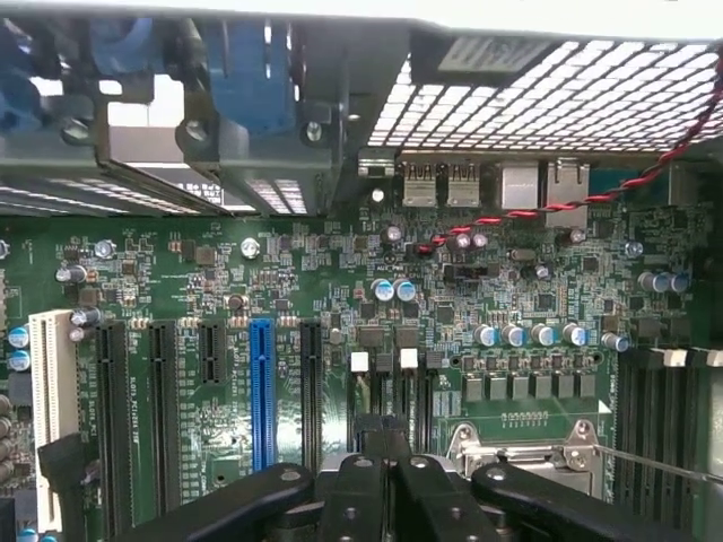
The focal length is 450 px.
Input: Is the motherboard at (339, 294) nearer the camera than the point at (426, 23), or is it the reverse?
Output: the point at (426, 23)
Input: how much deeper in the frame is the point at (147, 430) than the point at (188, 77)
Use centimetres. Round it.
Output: roughly 11cm
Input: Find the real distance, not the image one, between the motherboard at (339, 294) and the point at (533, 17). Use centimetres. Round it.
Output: roughly 16cm
